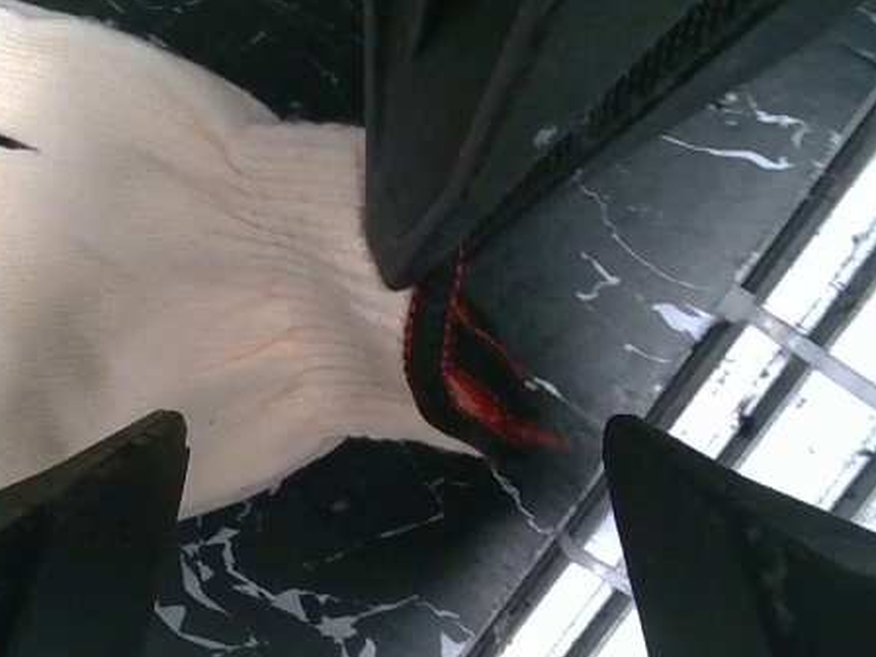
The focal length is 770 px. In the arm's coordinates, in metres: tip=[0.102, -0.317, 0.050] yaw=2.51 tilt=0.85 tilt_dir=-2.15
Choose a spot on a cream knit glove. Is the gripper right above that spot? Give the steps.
Cream knit glove: pixel (167, 255)
Going straight down, the gripper lands at: (404, 411)
Error right in the picture ≈ -0.058 m
Error up in the picture ≈ 0.037 m
Picture right, in the arm's axes = (cos(yaw), sin(yaw)) = (cos(2.51), sin(2.51)) = (-0.807, 0.590)
Picture up, in the arm's axes = (-sin(yaw), cos(yaw)) = (-0.590, -0.807)
Move = error right * picture right + error up * picture up = -0.058 * (-0.807, 0.590) + 0.037 * (-0.590, -0.807) = (0.025, -0.064) m
New position = tip + move = (0.102, -0.317) + (0.025, -0.064) = (0.127, -0.381) m
Length of the move = sqrt(0.025^2 + (-0.064)^2) = 0.069 m
Lined up (within 0.02 m)? 0.069 >= 0.02, so no
